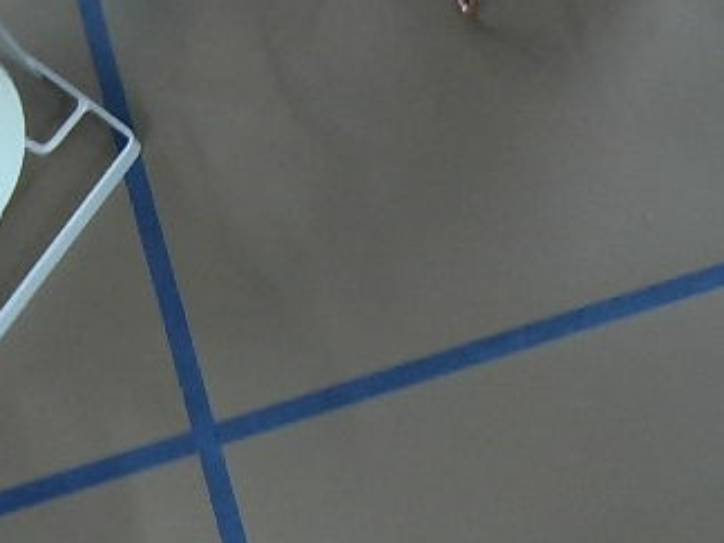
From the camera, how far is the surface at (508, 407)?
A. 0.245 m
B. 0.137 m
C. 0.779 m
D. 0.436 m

D

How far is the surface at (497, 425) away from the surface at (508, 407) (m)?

0.009 m.

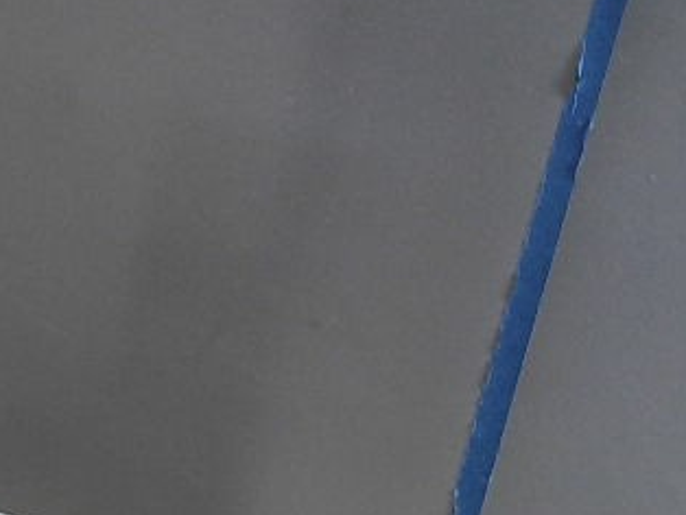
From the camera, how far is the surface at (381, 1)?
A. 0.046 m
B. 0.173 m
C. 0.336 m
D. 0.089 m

C

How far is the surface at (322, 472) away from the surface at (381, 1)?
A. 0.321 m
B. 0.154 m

B

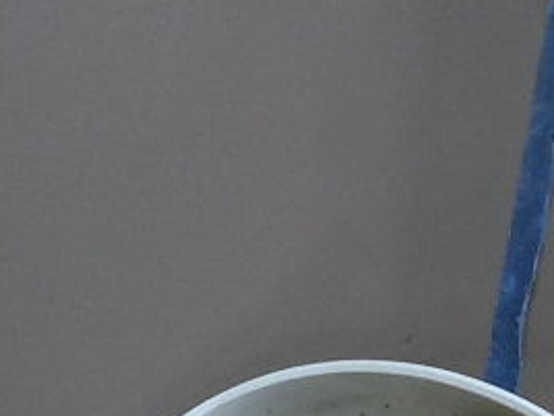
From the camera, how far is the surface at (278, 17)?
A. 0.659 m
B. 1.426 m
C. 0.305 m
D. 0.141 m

C

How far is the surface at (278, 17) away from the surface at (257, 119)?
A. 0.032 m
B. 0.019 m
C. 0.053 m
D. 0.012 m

A

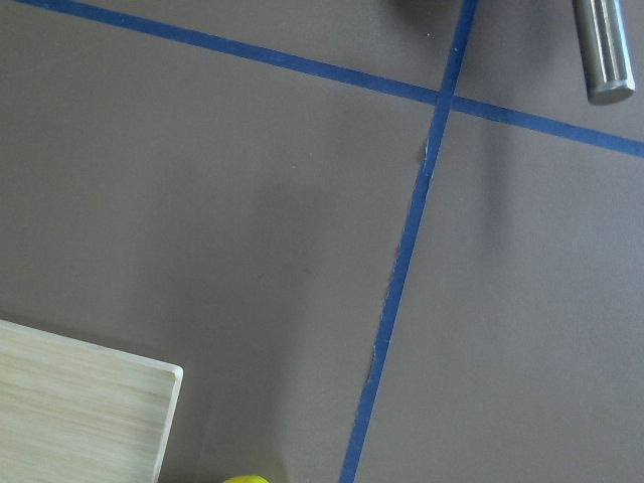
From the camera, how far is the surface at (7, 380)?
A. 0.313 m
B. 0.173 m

A

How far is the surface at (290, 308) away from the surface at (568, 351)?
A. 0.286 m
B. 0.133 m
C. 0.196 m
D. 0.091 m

C

